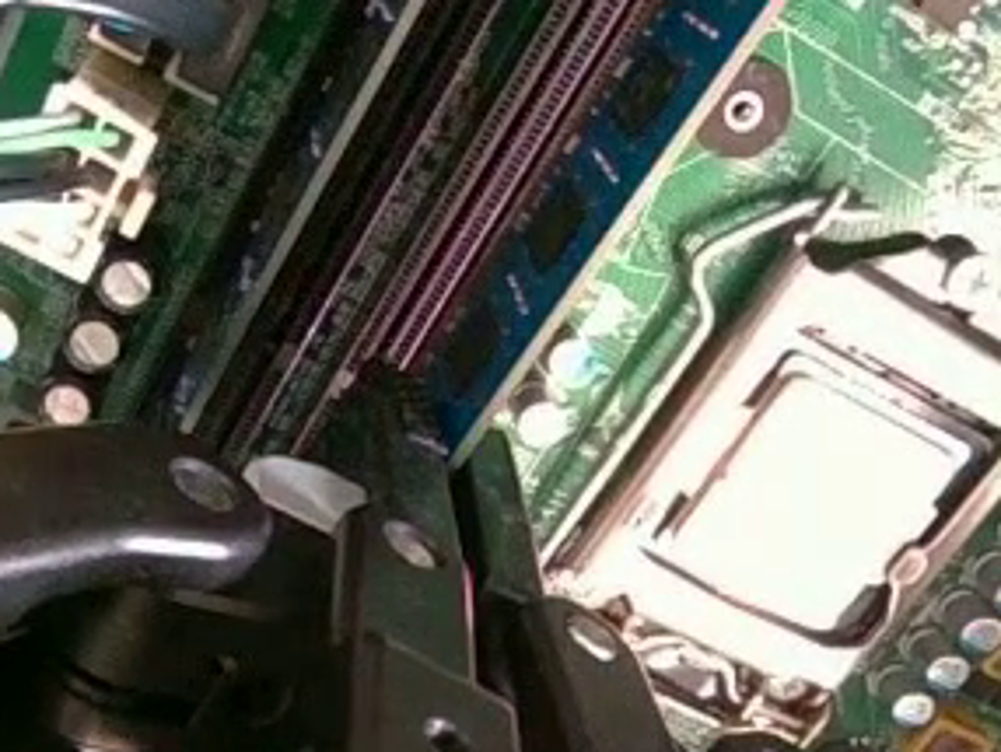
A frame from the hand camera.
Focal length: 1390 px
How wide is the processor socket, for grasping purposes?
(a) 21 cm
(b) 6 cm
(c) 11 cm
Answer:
b
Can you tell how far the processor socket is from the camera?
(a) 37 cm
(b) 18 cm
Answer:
b
